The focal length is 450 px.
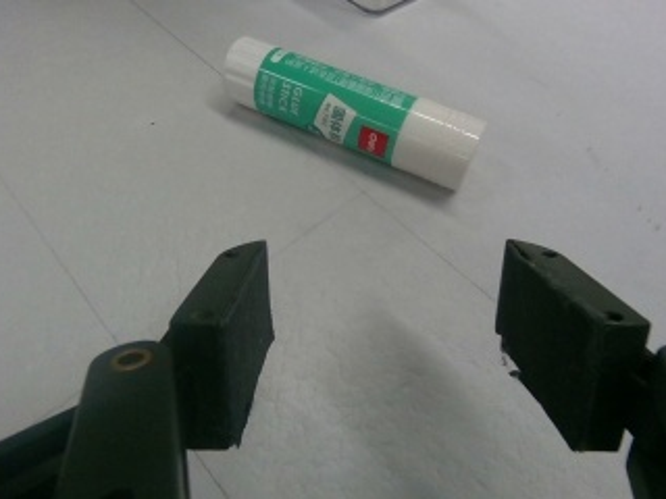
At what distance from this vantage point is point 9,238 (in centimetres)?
14.6

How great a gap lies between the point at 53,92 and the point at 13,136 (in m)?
0.026

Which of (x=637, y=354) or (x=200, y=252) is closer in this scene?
(x=637, y=354)

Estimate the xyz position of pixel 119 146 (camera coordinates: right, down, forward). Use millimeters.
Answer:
(-79, -38, 169)

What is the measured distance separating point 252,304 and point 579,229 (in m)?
0.129

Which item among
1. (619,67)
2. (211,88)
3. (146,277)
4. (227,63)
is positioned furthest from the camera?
(619,67)

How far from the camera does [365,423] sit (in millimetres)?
120

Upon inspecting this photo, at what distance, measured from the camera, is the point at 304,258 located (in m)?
0.147

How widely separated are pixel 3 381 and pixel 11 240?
1.86 inches

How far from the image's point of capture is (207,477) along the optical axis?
4.40 inches

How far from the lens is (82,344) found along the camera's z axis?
0.421 ft

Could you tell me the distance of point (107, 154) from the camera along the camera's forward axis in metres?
0.167

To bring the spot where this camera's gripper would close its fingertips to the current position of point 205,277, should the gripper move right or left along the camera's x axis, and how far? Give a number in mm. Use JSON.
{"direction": "left", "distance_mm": 35}

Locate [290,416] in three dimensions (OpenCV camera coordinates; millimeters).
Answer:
(-11, 45, 120)

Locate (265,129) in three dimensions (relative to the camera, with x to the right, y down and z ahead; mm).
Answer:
(-26, -47, 178)

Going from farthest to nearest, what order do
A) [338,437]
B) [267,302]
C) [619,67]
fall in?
[619,67]
[338,437]
[267,302]

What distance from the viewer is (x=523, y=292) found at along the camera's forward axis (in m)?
0.087

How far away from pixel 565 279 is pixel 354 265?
0.076m

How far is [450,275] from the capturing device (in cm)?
14.7

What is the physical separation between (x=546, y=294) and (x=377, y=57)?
6.40 inches

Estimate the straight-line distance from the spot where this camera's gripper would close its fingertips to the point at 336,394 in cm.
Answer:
3.7

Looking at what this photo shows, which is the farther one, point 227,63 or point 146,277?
point 227,63

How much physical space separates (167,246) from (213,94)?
0.247ft

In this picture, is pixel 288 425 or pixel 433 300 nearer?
pixel 288 425

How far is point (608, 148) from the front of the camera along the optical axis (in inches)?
7.21

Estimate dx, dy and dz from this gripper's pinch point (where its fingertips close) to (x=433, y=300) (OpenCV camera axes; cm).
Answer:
(2.0, 1.0, 2.9)

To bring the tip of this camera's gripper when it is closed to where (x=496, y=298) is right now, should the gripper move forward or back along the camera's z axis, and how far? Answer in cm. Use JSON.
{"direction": "forward", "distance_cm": 3.1}
